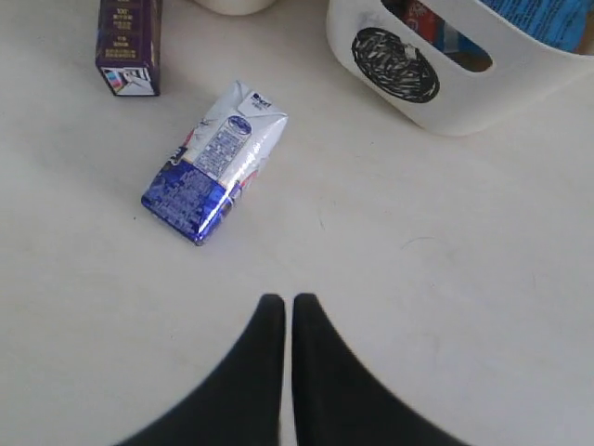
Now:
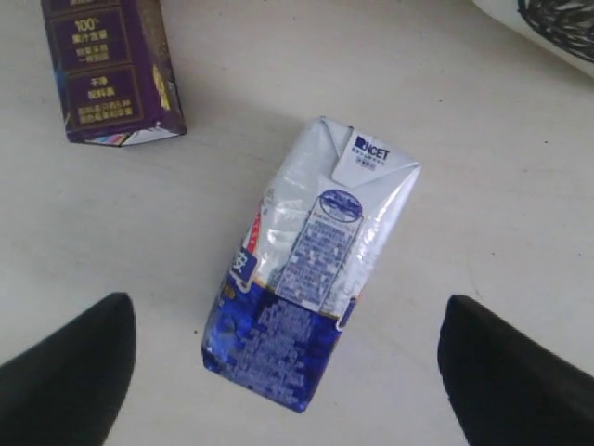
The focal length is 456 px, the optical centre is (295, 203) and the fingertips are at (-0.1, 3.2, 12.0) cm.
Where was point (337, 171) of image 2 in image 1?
[240, 106]
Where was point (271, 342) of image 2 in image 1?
[185, 192]
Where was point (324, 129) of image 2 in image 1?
[237, 86]
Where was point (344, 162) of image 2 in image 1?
[245, 102]
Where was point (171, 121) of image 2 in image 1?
[153, 75]
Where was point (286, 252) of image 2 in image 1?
[204, 144]
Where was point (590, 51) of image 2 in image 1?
[390, 86]
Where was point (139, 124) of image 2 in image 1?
[137, 63]
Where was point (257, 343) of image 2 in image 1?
[176, 191]
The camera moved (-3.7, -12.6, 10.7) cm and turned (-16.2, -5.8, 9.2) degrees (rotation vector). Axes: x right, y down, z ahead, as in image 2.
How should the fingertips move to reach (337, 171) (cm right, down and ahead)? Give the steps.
Same point in image 1: (240, 106)
Lens distortion: small
Corrected for the turn = (240, 106) rotated by (16.2, 5.8, -9.2) degrees = (256, -32)
Shift in y = -32 − 171 = -203 px
Pixels from centre = -32 − 203 = -235 px
Depth = (focal length × move down − pixels from centre × move ahead) / shift = (456 × (-12.6) − (-235) × 10.7) / (-203) = (-5745.6 − (-2514.5)) / (-203) = -3231.1 / (-203) = 15.9 cm
Right of the camera = (x − centre x) × depth / focal length = (337 − 295) × 15.9 / 456 = 1.5 cm
Down from the camera = (y − centre y) × depth / focal length = (171 − 203) × 15.9 / 456 = -1.1 cm
Offset = (right, down, depth) − fingertips = (1.5, -1.1, 15.9) − (-0.1, 3.2, 12.0) = (1.6, -4.3, 3.9) cm
Between the fingers? no
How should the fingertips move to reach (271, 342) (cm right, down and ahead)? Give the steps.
Same point in image 1: (185, 192)
Lens distortion: small
Corrected for the turn = (185, 192) rotated by (16.2, 5.8, -9.2) degrees = (218, 75)
Shift in y = 75 − 342 = -267 px
Pixels from centre = 75 − 203 = -128 px
Depth = (focal length × move down − pixels from centre × move ahead) / shift = (456 × (-12.6) − (-128) × 10.7) / (-267) = (-5745.6 − (-1369.6)) / (-267) = -4376 / (-267) = 16.4 cm
Right of the camera = (x − centre x) × depth / focal length = (271 − 295) × 16.4 / 456 = -0.9 cm
Down from the camera = (y − centre y) × depth / focal length = (342 − 203) × 16.4 / 456 = 5.0 cm
Offset = (right, down, depth) − fingertips = (-0.9, 5.0, 16.4) − (-0.1, 3.2, 12.0) = (-0.8, 1.8, 4.4) cm
Between the fingers? no
